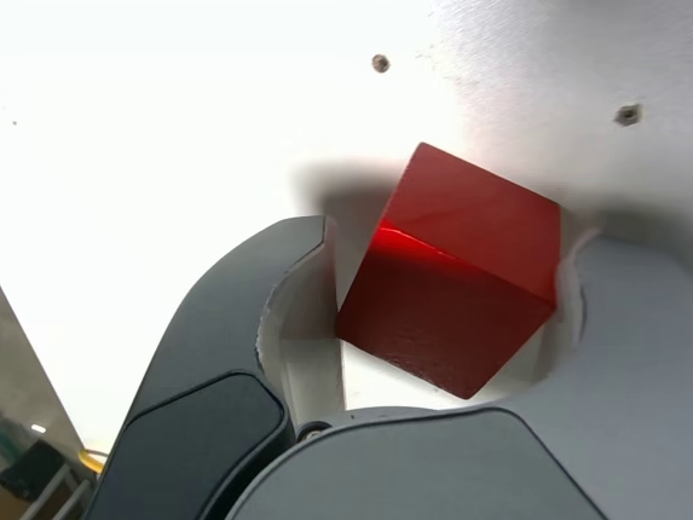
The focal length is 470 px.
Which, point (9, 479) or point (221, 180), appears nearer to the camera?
point (221, 180)

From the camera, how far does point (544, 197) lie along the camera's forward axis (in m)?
0.127

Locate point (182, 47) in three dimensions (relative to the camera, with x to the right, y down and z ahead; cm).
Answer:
(-4.9, -6.3, 13.8)

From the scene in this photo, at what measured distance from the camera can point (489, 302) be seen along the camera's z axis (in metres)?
0.101

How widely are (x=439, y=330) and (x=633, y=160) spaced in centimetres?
6.3

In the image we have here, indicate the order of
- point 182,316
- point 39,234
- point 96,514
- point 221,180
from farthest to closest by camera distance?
point 39,234
point 221,180
point 182,316
point 96,514

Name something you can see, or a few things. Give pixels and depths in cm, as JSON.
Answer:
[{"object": "red cube", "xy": [452, 272], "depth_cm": 10.0}]

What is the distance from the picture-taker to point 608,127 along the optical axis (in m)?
0.113

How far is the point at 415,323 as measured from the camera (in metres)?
0.110

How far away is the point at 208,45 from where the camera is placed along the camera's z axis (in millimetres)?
135

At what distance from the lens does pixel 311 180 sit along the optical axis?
0.149 metres

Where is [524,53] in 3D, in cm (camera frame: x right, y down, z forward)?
(4.1, -4.8, 11.0)

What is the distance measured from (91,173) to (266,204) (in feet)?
0.257

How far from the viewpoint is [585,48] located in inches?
4.16

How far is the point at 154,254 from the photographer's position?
0.640ft

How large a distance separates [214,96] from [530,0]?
0.090 metres

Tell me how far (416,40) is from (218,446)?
101 mm

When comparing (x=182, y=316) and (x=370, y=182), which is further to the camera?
(x=370, y=182)
